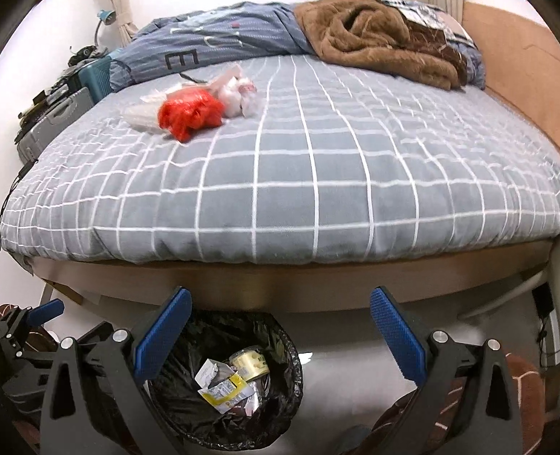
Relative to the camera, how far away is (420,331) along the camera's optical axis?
0.07 m

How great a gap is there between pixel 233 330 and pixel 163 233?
12.05 inches

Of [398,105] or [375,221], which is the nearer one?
[375,221]

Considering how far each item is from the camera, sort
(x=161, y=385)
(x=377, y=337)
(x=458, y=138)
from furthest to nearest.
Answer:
(x=377, y=337) > (x=161, y=385) > (x=458, y=138)

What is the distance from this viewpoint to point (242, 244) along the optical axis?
0.594 feet

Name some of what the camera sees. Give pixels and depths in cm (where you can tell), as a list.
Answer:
- checked bed (350, 195): 18.0 cm
- small yellow tub (249, 364): 43.0 cm
- brown blanket (379, 36)
- white wad (237, 95): 25.5 cm
- red bag (191, 113): 21.2 cm

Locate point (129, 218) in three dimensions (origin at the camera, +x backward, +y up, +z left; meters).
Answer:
(-0.186, 0.009, 0.151)

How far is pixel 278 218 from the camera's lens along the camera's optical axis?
0.580ft

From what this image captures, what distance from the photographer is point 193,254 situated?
19.0cm

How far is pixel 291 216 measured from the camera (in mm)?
177

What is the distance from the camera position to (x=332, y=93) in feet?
1.06

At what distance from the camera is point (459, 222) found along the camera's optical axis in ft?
0.56

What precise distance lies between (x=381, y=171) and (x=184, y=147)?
0.21 metres

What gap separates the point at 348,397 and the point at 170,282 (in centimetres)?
53.1

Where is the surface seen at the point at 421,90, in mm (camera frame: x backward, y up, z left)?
(-392, 343, -351)

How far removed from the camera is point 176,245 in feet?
0.60

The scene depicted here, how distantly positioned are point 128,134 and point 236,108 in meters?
0.20

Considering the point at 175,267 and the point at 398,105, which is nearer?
the point at 175,267
